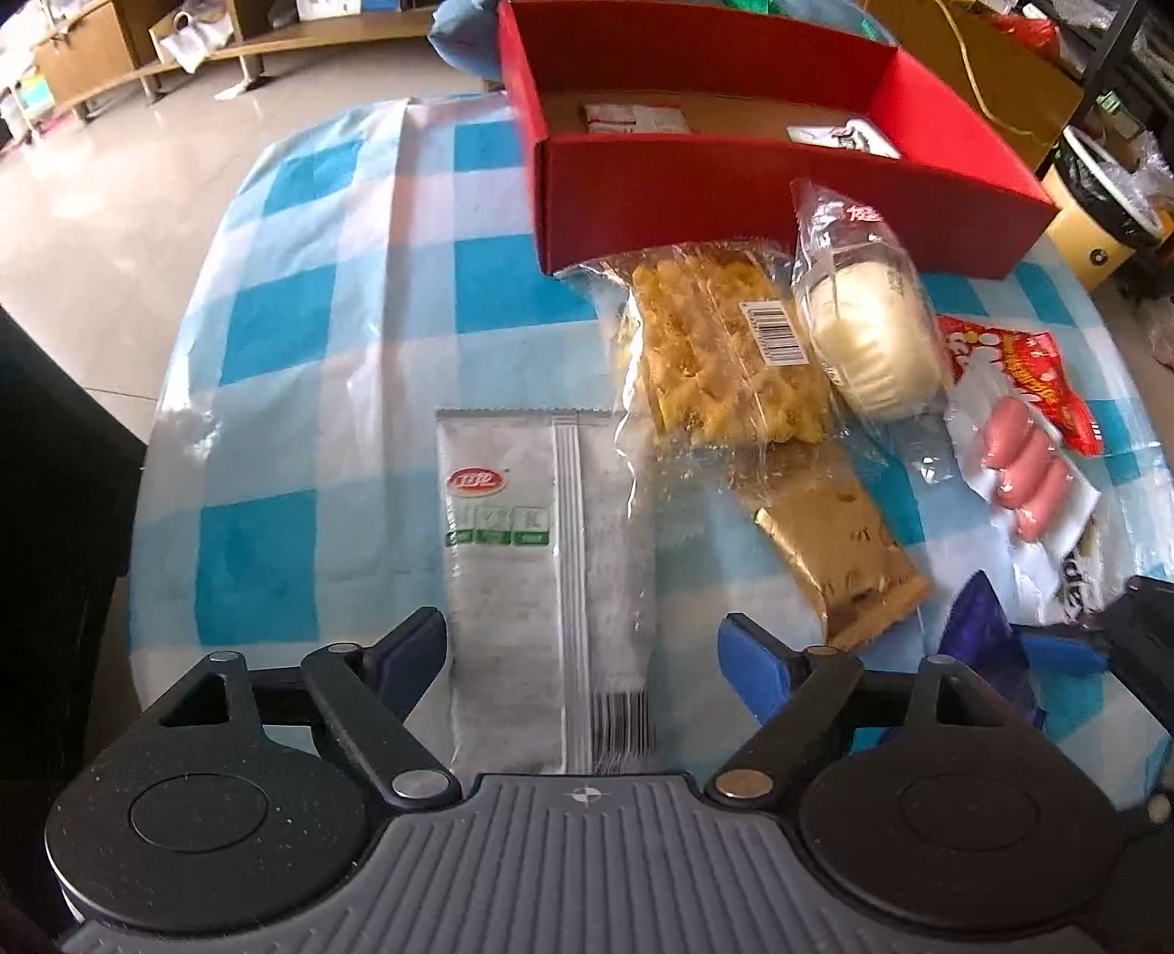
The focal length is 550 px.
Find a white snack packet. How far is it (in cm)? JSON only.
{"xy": [548, 508], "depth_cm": 16.1}
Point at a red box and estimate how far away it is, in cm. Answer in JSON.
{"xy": [743, 78], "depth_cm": 27.3}
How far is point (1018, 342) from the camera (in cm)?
20.1
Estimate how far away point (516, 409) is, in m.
0.19
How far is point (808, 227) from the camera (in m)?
0.17
